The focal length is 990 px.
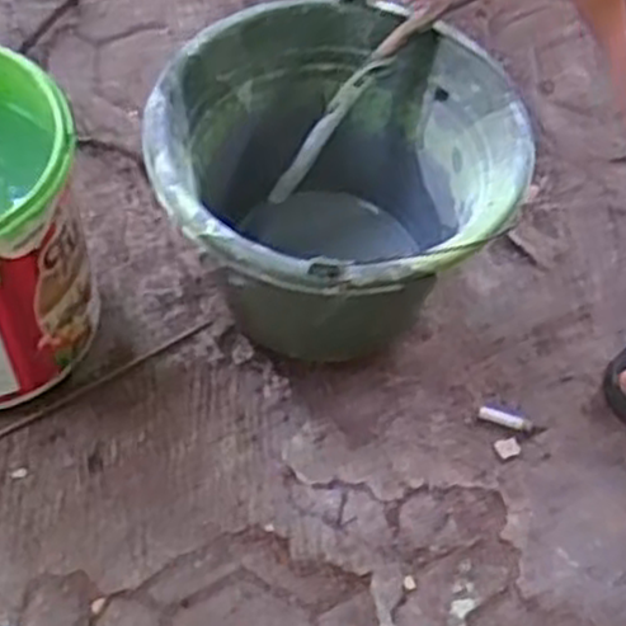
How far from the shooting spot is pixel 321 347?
716 mm

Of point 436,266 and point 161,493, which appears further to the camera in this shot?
point 161,493

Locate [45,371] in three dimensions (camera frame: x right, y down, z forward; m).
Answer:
(-0.193, 0.042, 0.710)

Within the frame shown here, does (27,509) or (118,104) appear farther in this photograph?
(118,104)

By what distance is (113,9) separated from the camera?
0.943 m

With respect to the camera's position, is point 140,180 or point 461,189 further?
point 140,180

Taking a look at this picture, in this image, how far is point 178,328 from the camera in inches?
30.28

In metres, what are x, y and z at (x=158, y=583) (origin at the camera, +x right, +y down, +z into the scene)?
(-0.106, 0.184, 0.661)

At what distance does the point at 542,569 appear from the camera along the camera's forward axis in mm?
671

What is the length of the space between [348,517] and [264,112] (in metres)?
0.309

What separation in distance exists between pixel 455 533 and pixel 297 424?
0.139 m

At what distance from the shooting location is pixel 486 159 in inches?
27.23

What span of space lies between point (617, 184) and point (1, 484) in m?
0.556

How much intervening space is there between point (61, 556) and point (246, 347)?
20.9 centimetres

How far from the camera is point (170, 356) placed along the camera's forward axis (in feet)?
2.472

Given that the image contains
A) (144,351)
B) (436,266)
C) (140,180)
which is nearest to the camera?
(436,266)

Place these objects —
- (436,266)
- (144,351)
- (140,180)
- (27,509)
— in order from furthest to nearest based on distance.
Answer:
(140,180) → (144,351) → (27,509) → (436,266)

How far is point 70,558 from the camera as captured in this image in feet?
2.185

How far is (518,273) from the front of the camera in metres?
0.797

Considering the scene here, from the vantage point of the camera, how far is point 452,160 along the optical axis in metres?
0.735

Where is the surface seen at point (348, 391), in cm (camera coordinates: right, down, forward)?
(2.7, 5.9, 74.3)

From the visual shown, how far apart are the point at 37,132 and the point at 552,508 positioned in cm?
45.0

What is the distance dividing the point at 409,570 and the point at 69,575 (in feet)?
0.764
